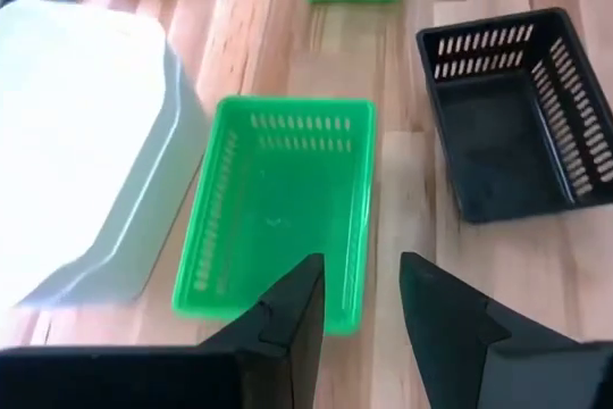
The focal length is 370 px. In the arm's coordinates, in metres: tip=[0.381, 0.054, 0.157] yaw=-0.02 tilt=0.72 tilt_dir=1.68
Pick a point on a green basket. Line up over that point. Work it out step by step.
Green basket: at (280, 209)
Going straight down, the gripper lands at: (374, 316)
Gap right in the picture ~ -0.072 m
Gap up in the picture ~ 0.084 m
Picture right, in the arm's axes = (cos(yaw), sin(yaw)) = (cos(-0.02), sin(-0.02)) = (1.000, -0.020)
Picture up, in the arm's axes = (-sin(yaw), cos(yaw)) = (0.020, 1.000)
Move = gap right * picture right + gap up * picture up = -0.072 * (1.000, -0.020) + 0.084 * (0.020, 1.000) = (-0.070, 0.085) m
Target = tip + move = (0.381, 0.054) + (-0.070, 0.085) = (0.311, 0.139) m
Distance to move = sqrt((-0.070)**2 + 0.085**2) = 0.110 m
Lined up before moving (within 0.02 m)? 0.110 >= 0.02, so no
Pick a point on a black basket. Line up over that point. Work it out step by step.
Black basket: at (538, 157)
Going straight down, the gripper lands at: (374, 316)
Gap right in the picture ~ 0.137 m
Gap up in the picture ~ 0.122 m
Picture right, in the arm's axes = (cos(yaw), sin(yaw)) = (cos(-0.02), sin(-0.02)) = (1.000, -0.020)
Picture up, in the arm's axes = (-sin(yaw), cos(yaw)) = (0.020, 1.000)
Move = gap right * picture right + gap up * picture up = 0.137 * (1.000, -0.020) + 0.122 * (0.020, 1.000) = (0.139, 0.119) m
Target = tip + move = (0.381, 0.054) + (0.139, 0.119) = (0.520, 0.173) m
Distance to move = sqrt(0.139**2 + 0.119**2) = 0.183 m
Lined up before moving (within 0.02 m)? 0.183 >= 0.02, so no
